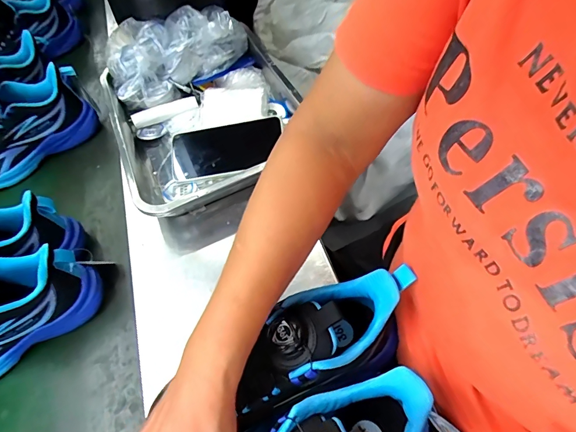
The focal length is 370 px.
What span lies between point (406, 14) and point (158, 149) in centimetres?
46.7

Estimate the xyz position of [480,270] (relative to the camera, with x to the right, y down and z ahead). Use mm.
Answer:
(105, 30, 208)

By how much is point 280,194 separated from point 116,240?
0.35m

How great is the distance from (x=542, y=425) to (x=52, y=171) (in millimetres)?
713

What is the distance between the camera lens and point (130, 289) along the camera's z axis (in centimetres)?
47.2

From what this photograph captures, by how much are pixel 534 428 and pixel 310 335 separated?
14.7cm

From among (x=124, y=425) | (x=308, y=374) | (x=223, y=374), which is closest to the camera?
(x=223, y=374)

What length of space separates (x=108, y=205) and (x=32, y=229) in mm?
133

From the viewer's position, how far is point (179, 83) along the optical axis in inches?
24.04

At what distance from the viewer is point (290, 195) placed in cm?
27.3

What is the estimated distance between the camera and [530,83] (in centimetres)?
16.6

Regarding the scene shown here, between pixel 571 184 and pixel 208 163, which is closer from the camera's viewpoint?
pixel 571 184

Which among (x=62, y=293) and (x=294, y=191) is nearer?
(x=294, y=191)

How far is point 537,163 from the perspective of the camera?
0.564ft

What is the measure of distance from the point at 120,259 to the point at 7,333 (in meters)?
0.15

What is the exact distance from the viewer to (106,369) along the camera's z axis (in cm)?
41.6

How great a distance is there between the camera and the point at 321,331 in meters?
0.28

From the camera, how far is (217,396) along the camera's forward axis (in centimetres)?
22.6

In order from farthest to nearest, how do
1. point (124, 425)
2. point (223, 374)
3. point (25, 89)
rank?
point (25, 89) > point (124, 425) > point (223, 374)

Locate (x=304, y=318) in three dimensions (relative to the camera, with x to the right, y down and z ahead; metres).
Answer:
(0.013, 0.081, 0.291)

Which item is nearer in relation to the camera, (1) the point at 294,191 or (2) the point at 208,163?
(1) the point at 294,191

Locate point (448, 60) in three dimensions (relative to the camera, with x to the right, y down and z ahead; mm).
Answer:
(81, -79, 194)

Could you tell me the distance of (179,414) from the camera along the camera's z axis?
22.6 centimetres
